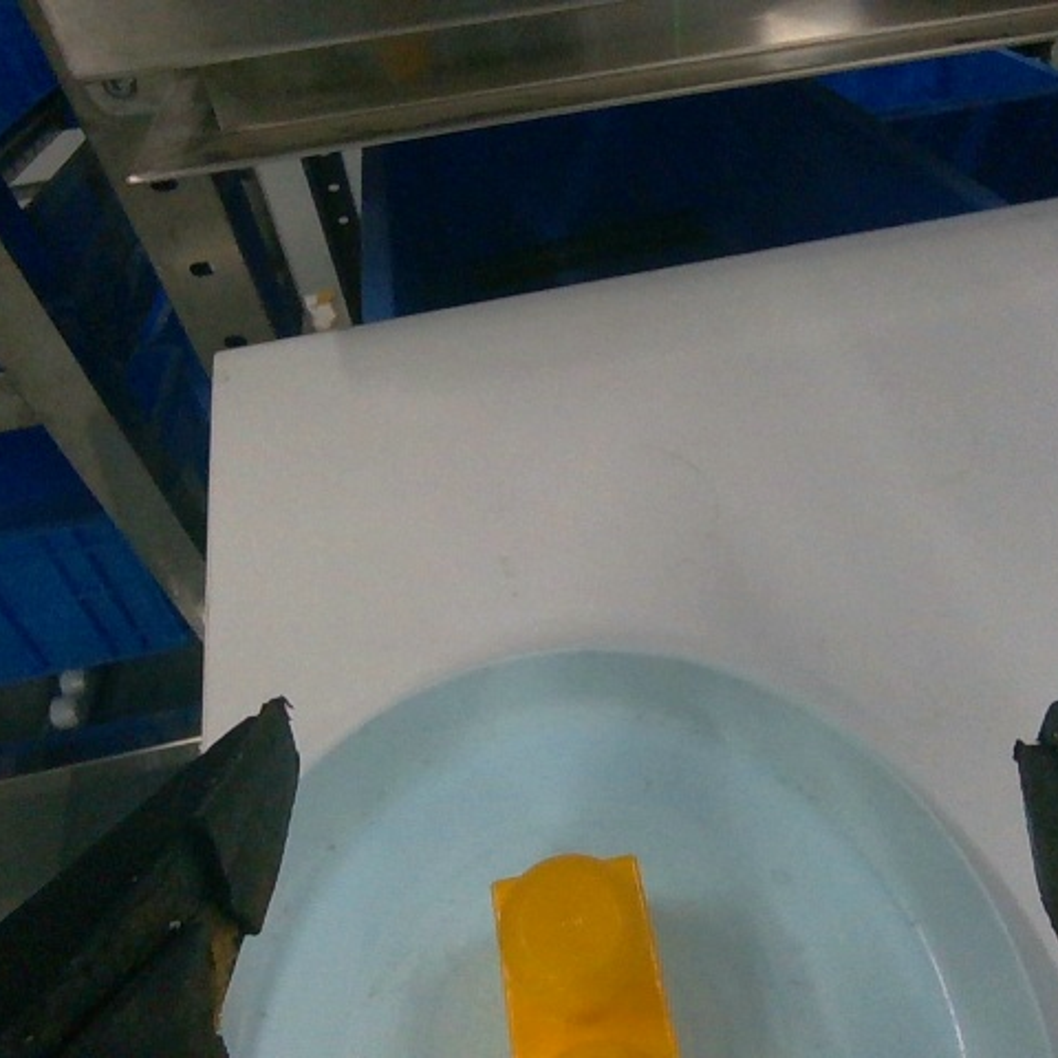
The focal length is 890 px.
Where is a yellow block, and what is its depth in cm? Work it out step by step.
Position in the image: (585, 964)
Edges: (503, 969), (658, 951)
Apparent size = sqrt((658 - 503)**2 + (969 - 951)**2) = 156 px
True size ~ 2.8 cm
Depth = focal length * true size / apparent size = 890 * 2.8 / 156 = 16.0 cm
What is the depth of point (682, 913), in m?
0.208
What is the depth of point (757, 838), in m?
0.217
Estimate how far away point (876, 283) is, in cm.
35.9
